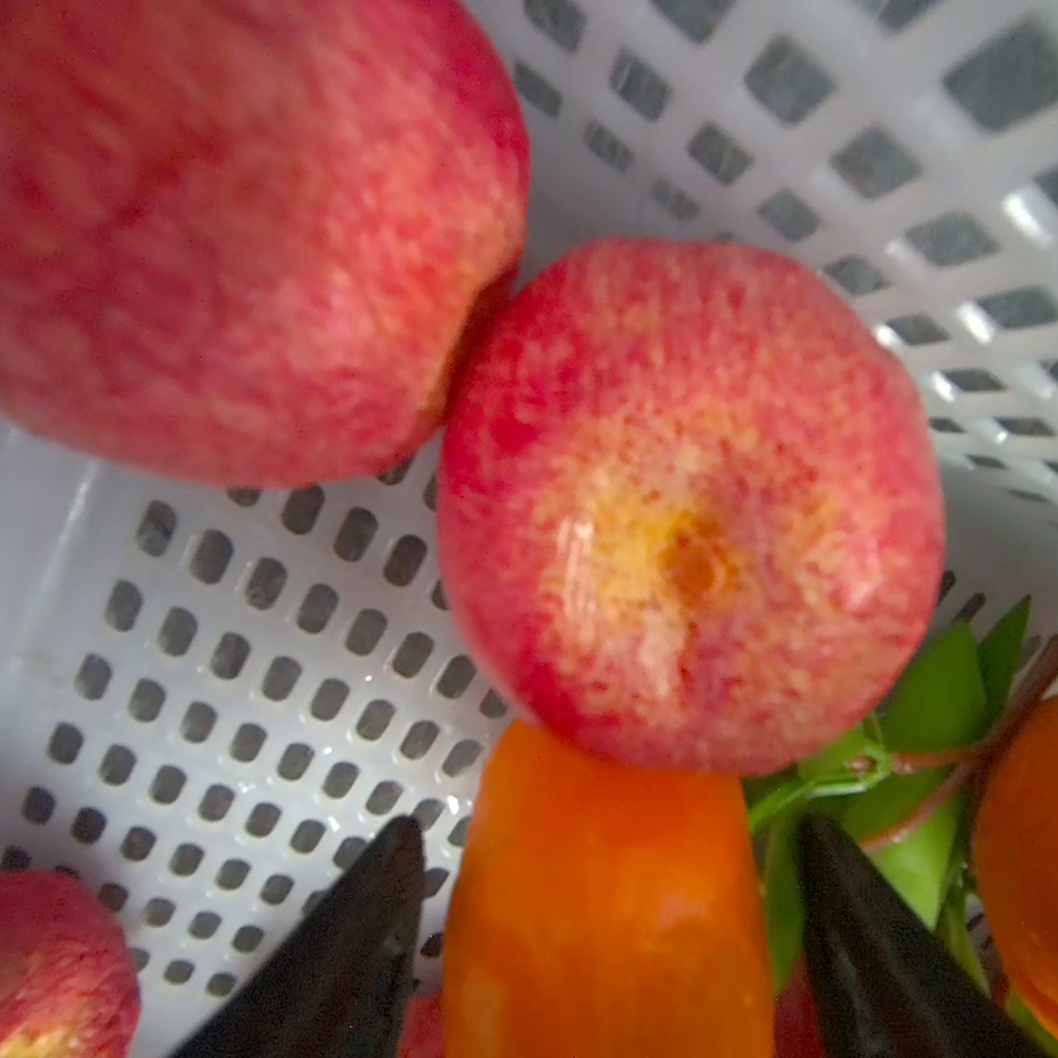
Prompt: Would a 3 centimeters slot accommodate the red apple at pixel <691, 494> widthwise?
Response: no

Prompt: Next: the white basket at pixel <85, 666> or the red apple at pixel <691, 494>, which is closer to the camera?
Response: the red apple

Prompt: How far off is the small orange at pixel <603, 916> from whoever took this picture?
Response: 7 centimeters

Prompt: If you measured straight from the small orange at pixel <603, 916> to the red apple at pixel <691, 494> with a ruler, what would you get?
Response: 5 centimeters

